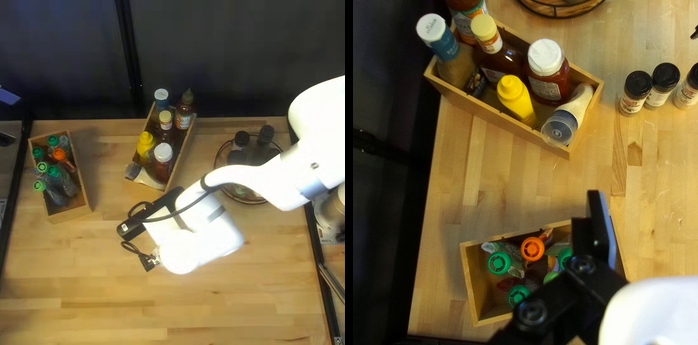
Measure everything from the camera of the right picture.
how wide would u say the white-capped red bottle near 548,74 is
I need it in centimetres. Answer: Roughly 6.8cm.
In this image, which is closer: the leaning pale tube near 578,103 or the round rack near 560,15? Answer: The leaning pale tube.
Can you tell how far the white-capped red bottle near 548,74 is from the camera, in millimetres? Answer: Approximately 524mm.
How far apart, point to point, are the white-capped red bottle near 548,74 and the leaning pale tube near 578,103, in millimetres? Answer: Somewhere around 75mm.
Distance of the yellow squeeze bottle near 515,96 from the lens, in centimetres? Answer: Around 52.3cm.
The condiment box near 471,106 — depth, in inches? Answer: 23.9in from the camera.
